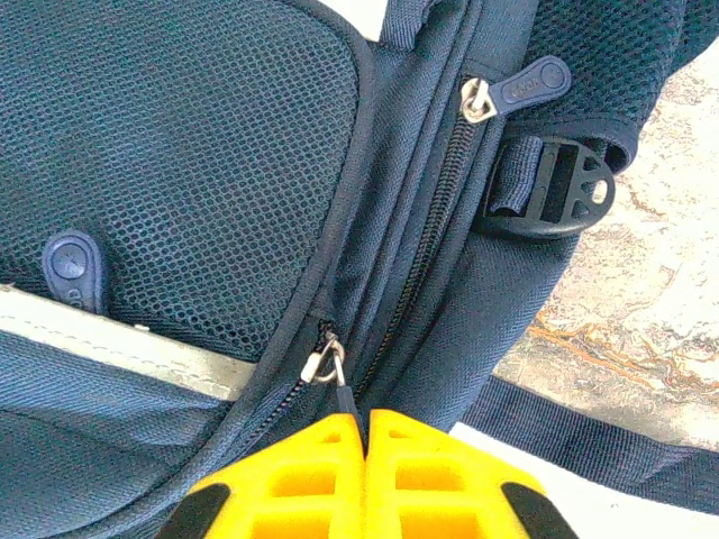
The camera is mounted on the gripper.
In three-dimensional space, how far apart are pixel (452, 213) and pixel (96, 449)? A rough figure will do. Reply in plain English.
Looks like 109 millimeters.
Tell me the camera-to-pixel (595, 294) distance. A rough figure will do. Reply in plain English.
Close to 188 millimeters.
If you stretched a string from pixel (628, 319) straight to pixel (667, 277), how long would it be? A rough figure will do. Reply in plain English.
Roughly 26 millimeters in a straight line.
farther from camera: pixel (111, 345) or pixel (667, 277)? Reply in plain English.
That would be pixel (667, 277).
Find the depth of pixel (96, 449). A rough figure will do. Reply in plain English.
Looks like 105 millimeters.
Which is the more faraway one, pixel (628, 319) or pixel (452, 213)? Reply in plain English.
Pixel (628, 319).
